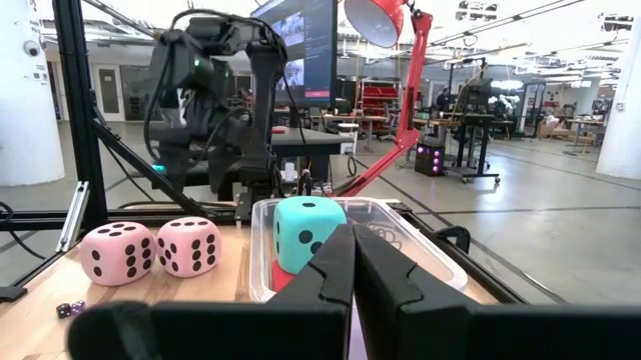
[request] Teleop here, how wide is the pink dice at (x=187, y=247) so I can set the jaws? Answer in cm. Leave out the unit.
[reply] 10
